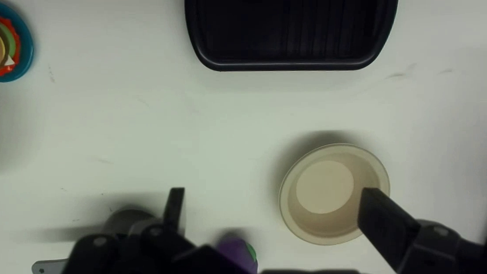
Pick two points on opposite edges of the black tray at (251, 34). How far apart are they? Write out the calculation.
Real span ≈ 25.1 cm
Edges: (189, 35), (387, 35)
Span in pixels = 387 - 189 = 198 px
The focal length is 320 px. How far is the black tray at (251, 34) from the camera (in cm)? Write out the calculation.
Depth = focal length · real span / span in pixels = 320 · 25.1 / 198 = 40.6 cm
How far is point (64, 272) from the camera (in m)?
0.094
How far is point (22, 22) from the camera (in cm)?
40.5
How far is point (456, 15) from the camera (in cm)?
42.7
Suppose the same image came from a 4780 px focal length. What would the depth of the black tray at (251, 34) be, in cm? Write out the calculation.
Depth = focal length · real span / span in pixels = 4780 · 25.1 / 198 = 605.9 cm
